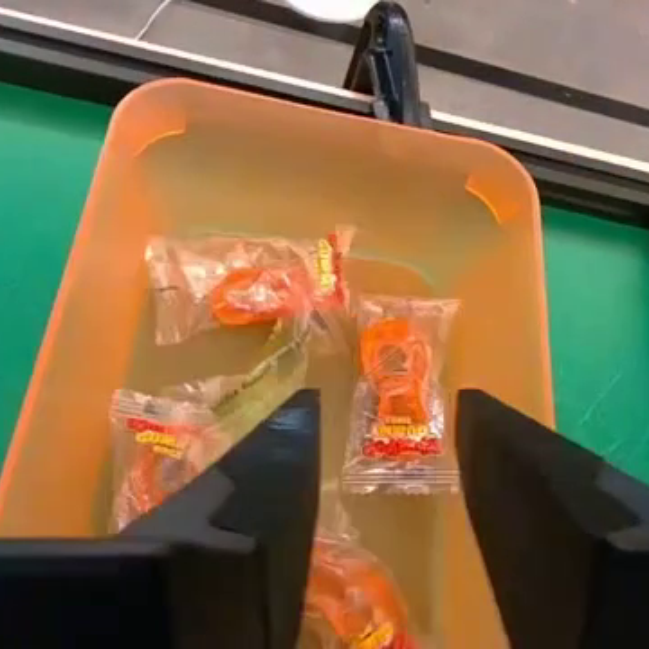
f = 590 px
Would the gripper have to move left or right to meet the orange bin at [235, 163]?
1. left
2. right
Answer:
1
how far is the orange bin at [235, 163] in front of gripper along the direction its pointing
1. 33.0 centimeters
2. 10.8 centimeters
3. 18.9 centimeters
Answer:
2
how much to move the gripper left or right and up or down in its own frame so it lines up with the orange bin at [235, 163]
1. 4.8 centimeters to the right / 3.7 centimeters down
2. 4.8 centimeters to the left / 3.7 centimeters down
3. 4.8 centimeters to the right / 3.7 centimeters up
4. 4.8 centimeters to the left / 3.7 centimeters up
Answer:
4
